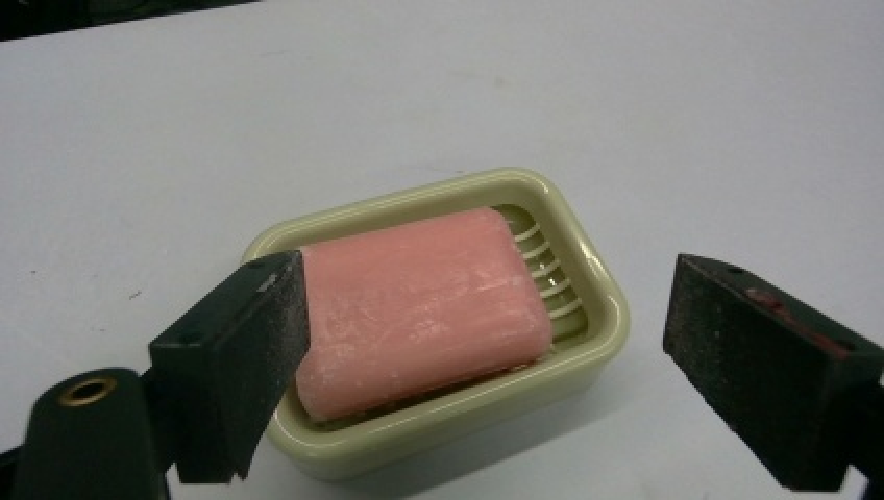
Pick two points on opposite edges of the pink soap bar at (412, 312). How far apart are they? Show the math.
Physical size ≈ 5.2 cm
Opposite edges: (391, 227), (432, 389)
Size in pixels = √((432 - 391)² + (389 - 227)²) = 167 px
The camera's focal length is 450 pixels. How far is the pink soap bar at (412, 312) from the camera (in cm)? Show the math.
Depth = focal length × physical size / size in pixels = 450 × 5.2 / 167 = 14.0 cm
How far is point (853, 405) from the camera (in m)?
0.062
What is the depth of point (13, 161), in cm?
21.1
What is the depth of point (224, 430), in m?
0.065
